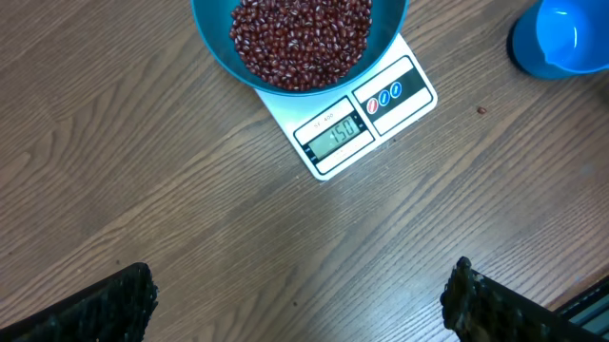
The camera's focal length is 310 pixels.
Q: distance camera the point at column 133, row 268
(Unit: m) Round it.
A: 0.09
Q: Compute the depth of the point at column 114, row 90 in camera coordinates. (Unit: m) Round it.
A: 0.35
Q: For this image, determine the depth of the point at column 76, row 152. (Unit: m) Round it.
A: 0.35
Q: How much is the distance from the point at column 455, row 116 to the point at column 114, row 90 in m? Round it.
A: 0.38
Q: What depth would a depth sensor at the camera report for the point at column 397, row 130 in m? Round it.
A: 0.32
